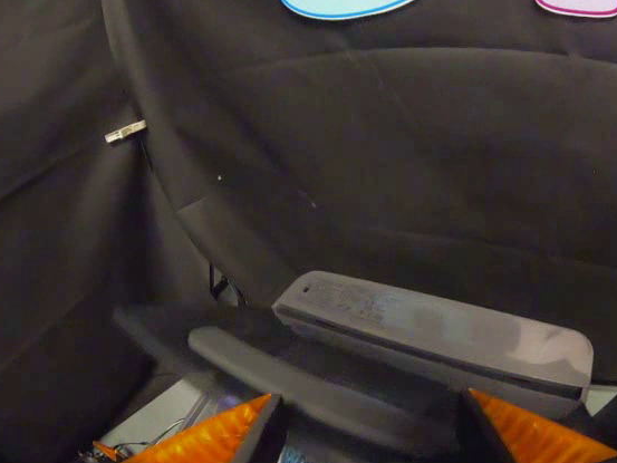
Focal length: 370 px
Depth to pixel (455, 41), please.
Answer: Roughly 0.371m.
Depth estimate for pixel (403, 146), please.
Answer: It's 0.509m away.
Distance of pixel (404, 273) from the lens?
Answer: It's 0.658m away.
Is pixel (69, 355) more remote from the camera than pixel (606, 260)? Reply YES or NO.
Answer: YES
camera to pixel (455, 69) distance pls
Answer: Roughly 0.394m.
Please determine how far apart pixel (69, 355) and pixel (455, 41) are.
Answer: They're about 1.264m apart.
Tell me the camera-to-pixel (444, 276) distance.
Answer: Roughly 0.597m from the viewpoint.
